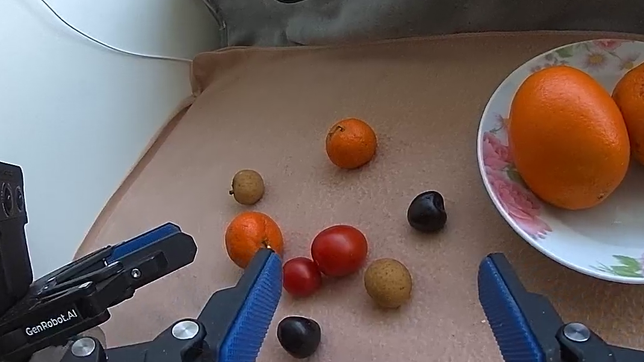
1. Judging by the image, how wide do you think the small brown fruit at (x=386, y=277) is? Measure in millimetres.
In reality, the small brown fruit at (x=386, y=277) is 25 millimetres wide.
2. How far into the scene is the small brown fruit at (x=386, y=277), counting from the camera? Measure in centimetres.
In this image, the depth of the small brown fruit at (x=386, y=277) is roughly 18.5 centimetres.
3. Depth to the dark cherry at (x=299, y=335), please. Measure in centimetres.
Looking through the camera, the dark cherry at (x=299, y=335) is about 17.8 centimetres away.
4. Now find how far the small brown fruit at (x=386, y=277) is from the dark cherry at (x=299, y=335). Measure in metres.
Going straight from the dark cherry at (x=299, y=335) to the small brown fruit at (x=386, y=277) covers 0.056 metres.
